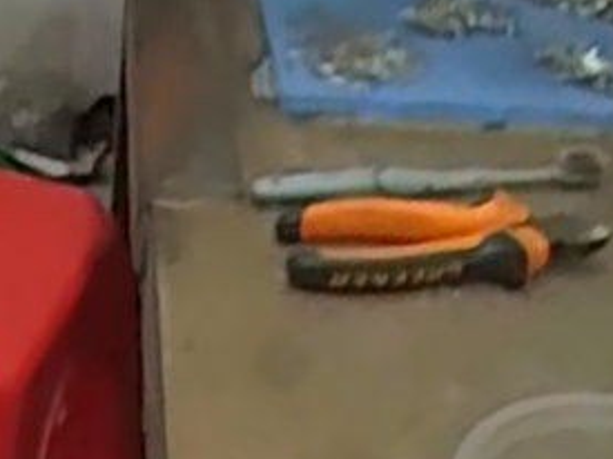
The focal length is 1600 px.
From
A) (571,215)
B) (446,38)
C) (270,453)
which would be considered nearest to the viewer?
(270,453)

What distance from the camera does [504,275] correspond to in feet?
2.324

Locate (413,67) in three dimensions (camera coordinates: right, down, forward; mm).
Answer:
(57, -87, 855)

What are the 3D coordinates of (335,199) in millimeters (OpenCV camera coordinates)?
(13, -14, 734)

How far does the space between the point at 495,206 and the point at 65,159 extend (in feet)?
3.067

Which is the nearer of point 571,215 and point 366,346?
point 366,346

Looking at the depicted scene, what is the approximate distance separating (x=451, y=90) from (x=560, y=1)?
13.7 centimetres

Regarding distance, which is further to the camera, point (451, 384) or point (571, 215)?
point (571, 215)

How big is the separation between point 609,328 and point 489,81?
203 millimetres

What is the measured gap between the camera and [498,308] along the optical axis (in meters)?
0.704

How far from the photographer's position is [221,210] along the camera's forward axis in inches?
29.09

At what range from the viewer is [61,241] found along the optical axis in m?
1.127

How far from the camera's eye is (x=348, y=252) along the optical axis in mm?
703

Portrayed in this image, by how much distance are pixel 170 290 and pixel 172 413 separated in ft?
0.250

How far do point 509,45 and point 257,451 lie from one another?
0.366 m

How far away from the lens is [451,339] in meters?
0.685

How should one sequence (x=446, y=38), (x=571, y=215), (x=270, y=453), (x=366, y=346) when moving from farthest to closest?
(x=446, y=38) > (x=571, y=215) > (x=366, y=346) > (x=270, y=453)

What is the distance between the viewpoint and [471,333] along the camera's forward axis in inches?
27.12

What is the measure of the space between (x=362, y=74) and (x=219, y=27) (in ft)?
0.331

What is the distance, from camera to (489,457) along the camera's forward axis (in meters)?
0.546

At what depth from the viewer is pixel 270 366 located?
64.5 centimetres

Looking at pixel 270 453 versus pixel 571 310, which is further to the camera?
pixel 571 310

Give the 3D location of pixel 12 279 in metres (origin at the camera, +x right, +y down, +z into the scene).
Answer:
(-0.207, 0.035, 1.123)
